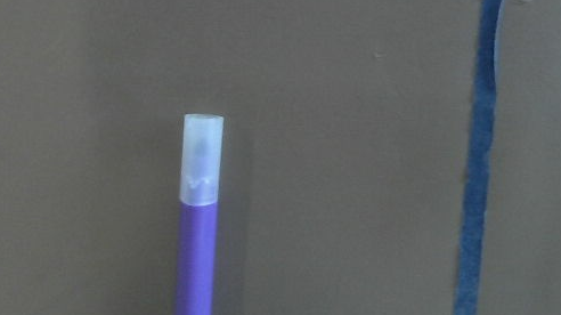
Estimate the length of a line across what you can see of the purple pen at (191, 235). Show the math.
Actual size ≈ 1.5 cm
Endpoints: (179, 235), (215, 237)
Size in pixels = √((215 − 179)² + (237 − 235)²) = 36 px
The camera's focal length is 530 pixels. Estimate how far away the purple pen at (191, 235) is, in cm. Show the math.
Depth = focal length × actual size / size in pixels = 530 × 1.5 / 36 = 22.1 cm
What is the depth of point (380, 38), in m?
0.209
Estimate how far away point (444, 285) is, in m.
0.223
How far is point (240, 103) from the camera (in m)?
0.211
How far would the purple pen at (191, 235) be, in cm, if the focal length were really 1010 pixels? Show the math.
Depth = focal length × actual size / size in pixels = 1010 × 1.5 / 36 = 42.1 cm
